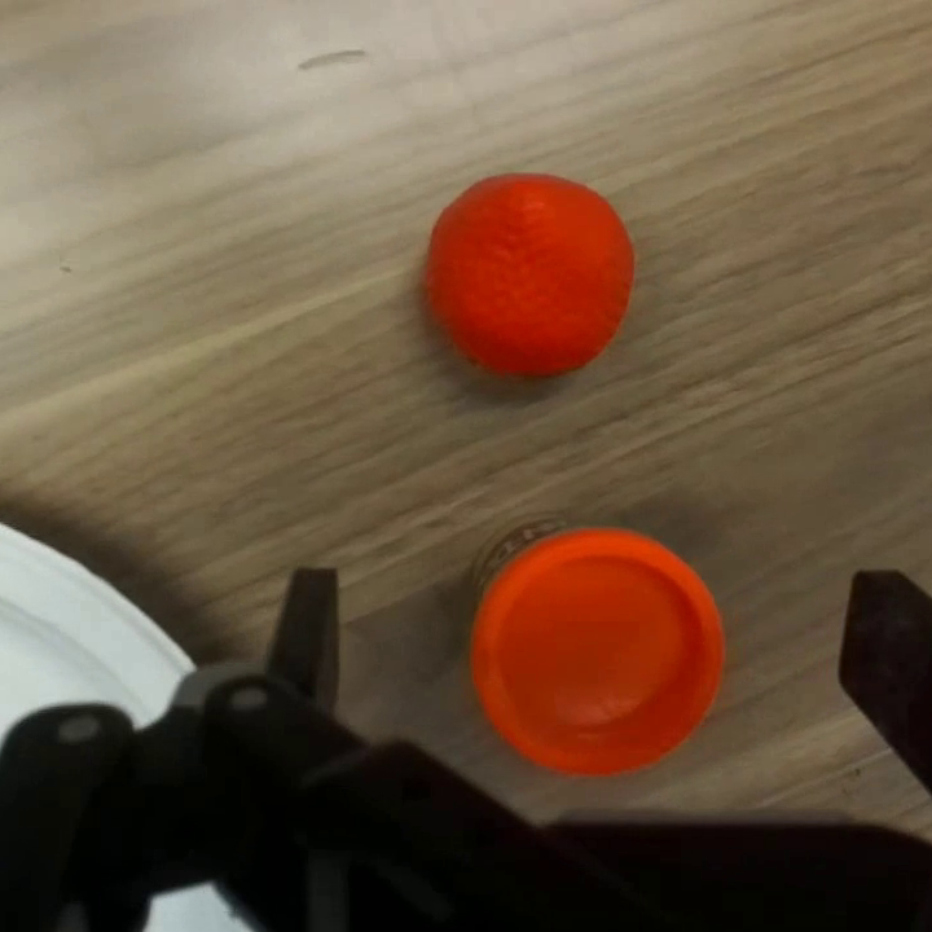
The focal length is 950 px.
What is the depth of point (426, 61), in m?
0.223
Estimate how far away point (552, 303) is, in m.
0.192
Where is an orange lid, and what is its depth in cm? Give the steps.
Location: (598, 623)
Edges: (473, 651), (722, 651)
Size in pixels = 722 - 473 = 249 px
Actual size ~ 5.1 cm
Distance from the camera = focal length * actual size / size in pixels = 950 * 5.1 / 249 = 19.5 cm
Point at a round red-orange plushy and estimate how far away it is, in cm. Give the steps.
Location: (530, 273)
Edges: (426, 275), (632, 275)
Size in pixels = 632 - 426 = 206 px
Actual size ~ 4.3 cm
Distance from the camera = focal length * actual size / size in pixels = 950 * 4.3 / 206 = 19.8 cm
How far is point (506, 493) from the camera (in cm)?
24.0
